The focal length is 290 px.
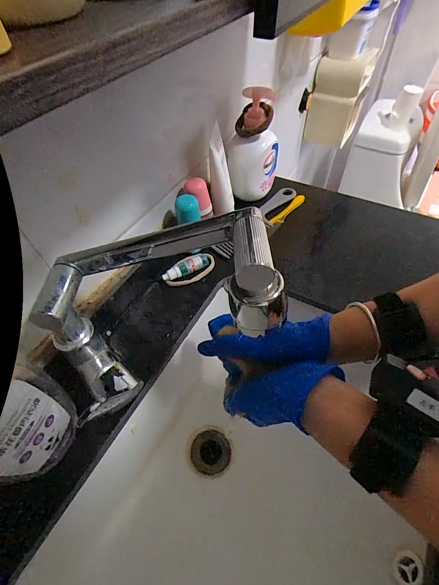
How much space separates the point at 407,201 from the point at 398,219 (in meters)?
0.745

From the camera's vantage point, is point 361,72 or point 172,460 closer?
point 172,460

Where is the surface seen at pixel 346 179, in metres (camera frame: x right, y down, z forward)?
(0.474, -0.420, 1.085)

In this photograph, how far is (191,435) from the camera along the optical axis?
448 mm

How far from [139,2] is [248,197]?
0.356 metres

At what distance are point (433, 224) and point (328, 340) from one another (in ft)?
1.115

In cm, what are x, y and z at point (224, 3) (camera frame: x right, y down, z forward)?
(0.3, -18.5, 18.6)

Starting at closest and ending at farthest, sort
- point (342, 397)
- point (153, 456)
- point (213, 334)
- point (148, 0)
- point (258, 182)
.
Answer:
1. point (148, 0)
2. point (342, 397)
3. point (213, 334)
4. point (153, 456)
5. point (258, 182)

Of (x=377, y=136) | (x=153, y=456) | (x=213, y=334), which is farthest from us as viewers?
(x=377, y=136)

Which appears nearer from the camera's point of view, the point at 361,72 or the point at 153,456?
the point at 153,456

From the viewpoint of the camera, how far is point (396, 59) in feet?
3.706

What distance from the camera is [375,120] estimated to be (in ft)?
3.366

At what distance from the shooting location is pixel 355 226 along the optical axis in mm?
521

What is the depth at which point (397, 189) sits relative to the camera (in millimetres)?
1068

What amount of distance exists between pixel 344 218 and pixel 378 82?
105.6 centimetres

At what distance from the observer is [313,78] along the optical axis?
722mm

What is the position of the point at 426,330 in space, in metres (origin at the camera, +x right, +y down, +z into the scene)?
(0.204, 0.038, 0.287)

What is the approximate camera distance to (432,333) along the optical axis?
0.284 meters

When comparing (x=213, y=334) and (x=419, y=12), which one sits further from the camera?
(x=419, y=12)

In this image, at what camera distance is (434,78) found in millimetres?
1236

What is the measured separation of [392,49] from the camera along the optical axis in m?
1.097

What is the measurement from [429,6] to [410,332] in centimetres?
137.0

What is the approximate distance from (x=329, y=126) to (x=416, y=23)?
67.4 cm
